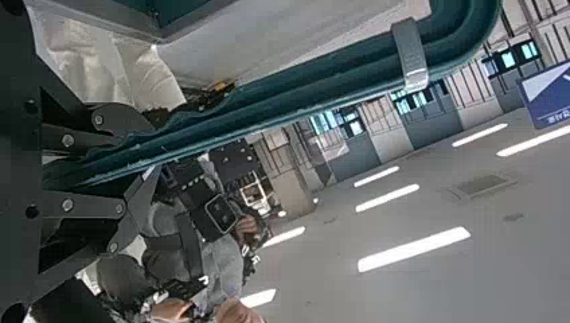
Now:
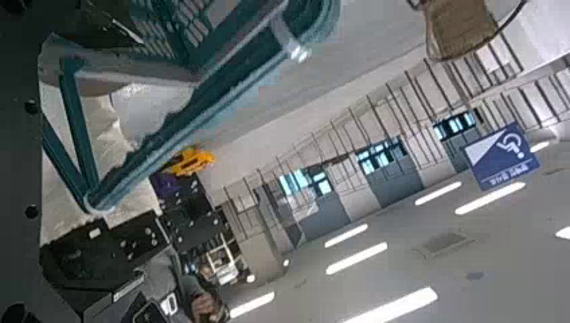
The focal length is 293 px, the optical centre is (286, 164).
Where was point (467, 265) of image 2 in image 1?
[505, 207]
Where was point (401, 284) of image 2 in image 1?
[432, 223]
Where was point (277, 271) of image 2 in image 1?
[307, 207]
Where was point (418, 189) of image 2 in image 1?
[457, 130]
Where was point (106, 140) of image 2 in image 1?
[146, 63]
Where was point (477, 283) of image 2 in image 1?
[516, 224]
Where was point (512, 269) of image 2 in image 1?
[558, 212]
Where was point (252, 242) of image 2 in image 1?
[283, 178]
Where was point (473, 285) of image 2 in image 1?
[511, 226]
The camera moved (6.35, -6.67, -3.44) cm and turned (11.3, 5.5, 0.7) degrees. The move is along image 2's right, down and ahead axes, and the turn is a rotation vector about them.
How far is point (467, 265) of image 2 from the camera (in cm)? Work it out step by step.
Match in image 1: (505, 207)
Lens distortion: small
With the camera's turn undone = (505, 207) rotated by (-11.3, -5.5, -0.7) degrees = (474, 261)
Parallax in x = 474 - 467 = 7 px, too small to triangulate
Depth by eye ≈ 327.2 cm
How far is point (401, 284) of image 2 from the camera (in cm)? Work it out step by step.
Match in image 1: (432, 223)
Lens distortion: small
With the camera's turn undone = (432, 223) rotated by (-11.3, -5.5, -0.7) degrees = (407, 281)
Parallax in x = 407 - 401 = 6 px, too small to triangulate
Depth by eye ≈ 362.3 cm
